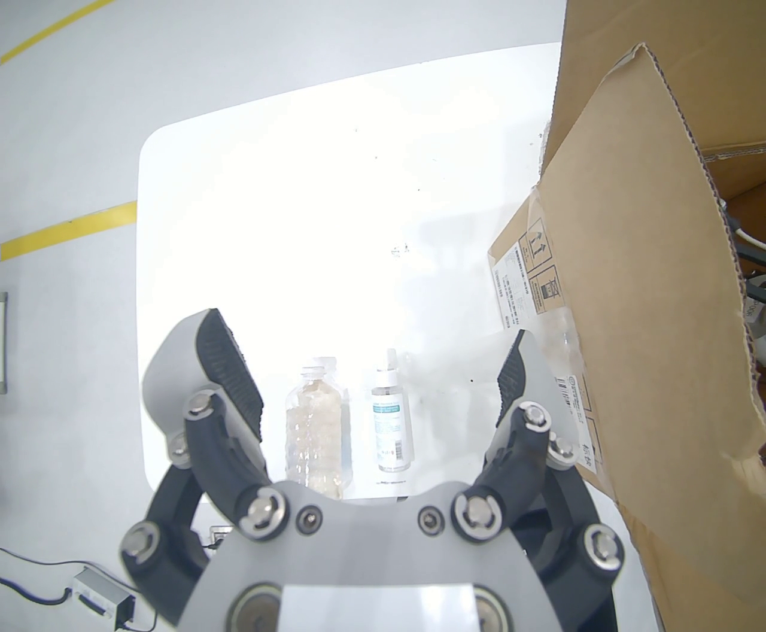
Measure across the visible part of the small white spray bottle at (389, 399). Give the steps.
Physical size ≈ 13.7 cm
Endpoints: (386, 354), (396, 474)
Size in the image = √((396 − 386)² + (474 − 354)²) = 120 px
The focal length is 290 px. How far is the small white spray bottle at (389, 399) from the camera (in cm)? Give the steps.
Depth = focal length × physical size / size in the image = 290 × 13.7 / 120 = 33.1 cm
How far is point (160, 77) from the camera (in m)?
1.217
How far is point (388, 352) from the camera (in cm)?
36.1
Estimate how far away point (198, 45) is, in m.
1.213
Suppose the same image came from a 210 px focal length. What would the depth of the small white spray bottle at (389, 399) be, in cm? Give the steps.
Depth = focal length × physical size / size in the image = 210 × 13.7 / 120 = 24.0 cm
